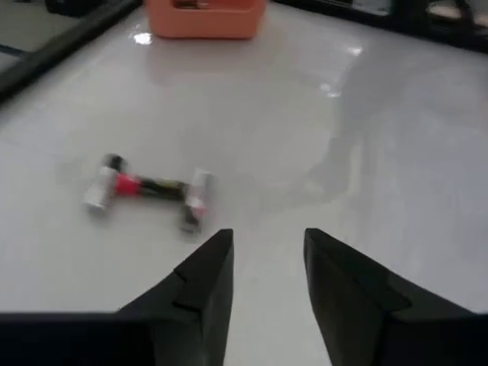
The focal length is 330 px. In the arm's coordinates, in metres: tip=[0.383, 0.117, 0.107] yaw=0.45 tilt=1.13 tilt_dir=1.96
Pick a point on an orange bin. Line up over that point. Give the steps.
Orange bin: at (180, 18)
Spot straight below the gripper: (230, 348)
Gap right in the image ≈ -0.069 m
Gap up in the image ≈ 0.334 m
Image right, in the arm's axes = (cos(yaw), sin(yaw)) = (cos(0.45), sin(0.45)) = (0.900, 0.435)
Image up, in the arm's axes = (-sin(yaw), cos(yaw)) = (-0.435, 0.900)
Move = gap right · image right + gap up · image up = -0.069 · (0.900, 0.435) + 0.334 · (-0.435, 0.900) = (-0.207, 0.271) m
New position = tip + move = (0.383, 0.117) + (-0.207, 0.271) = (0.176, 0.388) m
Length of the move = √((-0.207)² + 0.271²) = 0.341 m
Lined up already (within 0.02 m)? 0.341 ≥ 0.02, so no
